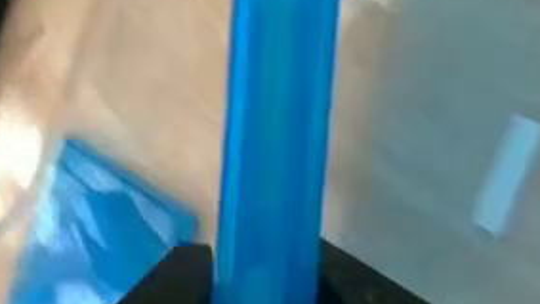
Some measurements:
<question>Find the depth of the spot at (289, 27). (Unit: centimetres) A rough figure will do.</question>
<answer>I'd say 8 centimetres.</answer>
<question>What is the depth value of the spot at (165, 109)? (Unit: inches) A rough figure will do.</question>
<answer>The camera is 12 inches from the spot at (165, 109).</answer>
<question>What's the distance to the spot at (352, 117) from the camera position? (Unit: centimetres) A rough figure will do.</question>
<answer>Around 23 centimetres.</answer>
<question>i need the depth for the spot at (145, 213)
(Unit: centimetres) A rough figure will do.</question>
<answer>29 centimetres, roughly.</answer>
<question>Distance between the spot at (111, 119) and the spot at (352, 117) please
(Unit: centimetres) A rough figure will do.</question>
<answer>Roughly 16 centimetres in a straight line.</answer>
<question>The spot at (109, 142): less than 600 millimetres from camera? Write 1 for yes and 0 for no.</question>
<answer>1</answer>
